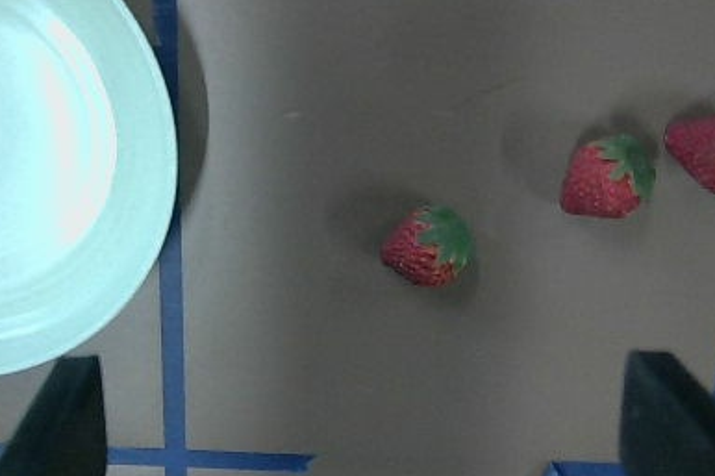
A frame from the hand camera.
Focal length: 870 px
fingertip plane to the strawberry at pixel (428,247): 16.8 cm
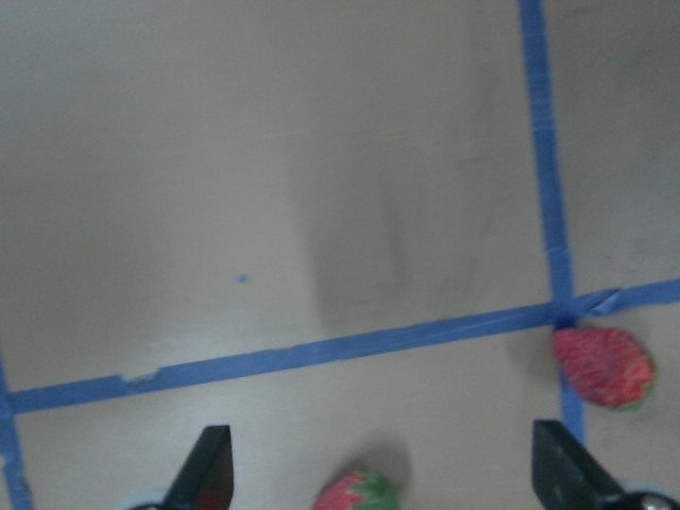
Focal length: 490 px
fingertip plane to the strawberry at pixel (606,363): 3.0 cm
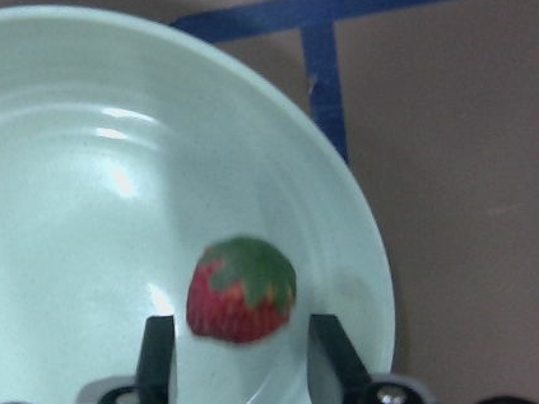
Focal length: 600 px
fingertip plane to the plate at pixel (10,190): 4.9 cm
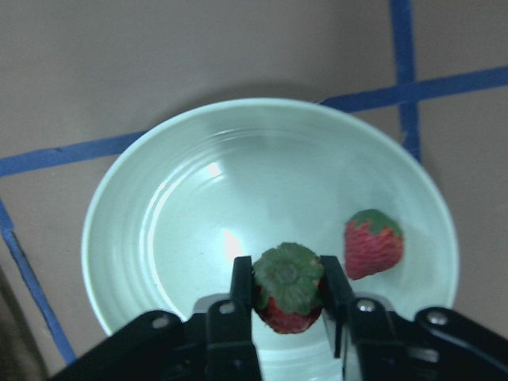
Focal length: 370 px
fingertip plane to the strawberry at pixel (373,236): 2.9 cm
